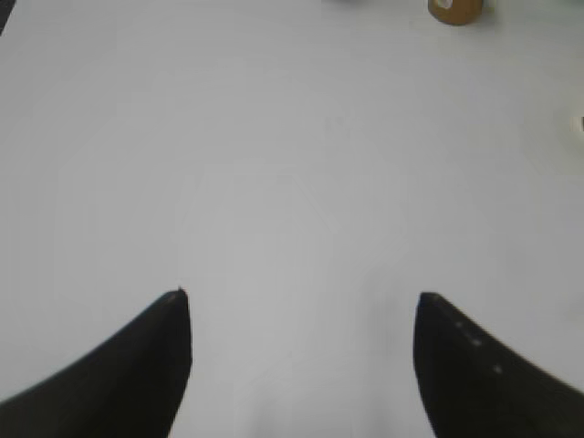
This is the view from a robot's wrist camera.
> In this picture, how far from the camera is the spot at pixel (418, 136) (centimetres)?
39 cm
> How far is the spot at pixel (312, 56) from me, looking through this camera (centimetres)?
42 cm
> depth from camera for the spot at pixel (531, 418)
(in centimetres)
7 cm
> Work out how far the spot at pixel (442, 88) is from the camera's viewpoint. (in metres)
0.41 m
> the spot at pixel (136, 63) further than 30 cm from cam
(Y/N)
Y
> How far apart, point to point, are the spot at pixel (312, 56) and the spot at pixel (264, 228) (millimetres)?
182 mm
